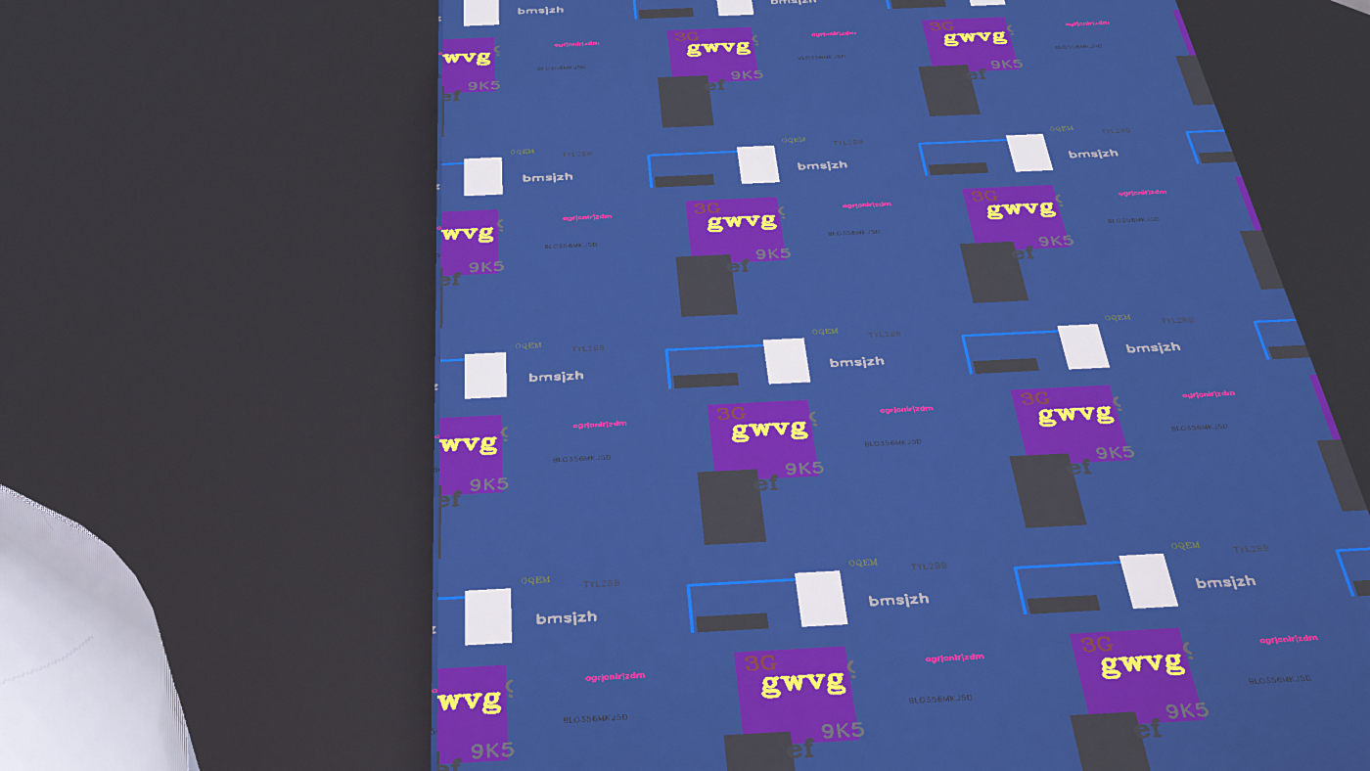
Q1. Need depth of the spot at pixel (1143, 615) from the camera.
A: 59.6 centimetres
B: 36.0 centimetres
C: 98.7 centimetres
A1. B: 36.0 centimetres

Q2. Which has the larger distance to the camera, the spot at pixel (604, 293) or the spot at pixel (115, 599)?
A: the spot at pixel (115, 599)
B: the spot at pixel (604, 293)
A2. B: the spot at pixel (604, 293)

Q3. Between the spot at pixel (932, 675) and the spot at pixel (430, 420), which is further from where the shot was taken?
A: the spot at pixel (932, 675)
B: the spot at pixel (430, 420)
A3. B: the spot at pixel (430, 420)

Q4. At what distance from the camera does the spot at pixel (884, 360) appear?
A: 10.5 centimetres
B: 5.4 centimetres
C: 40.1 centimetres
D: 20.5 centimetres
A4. C: 40.1 centimetres

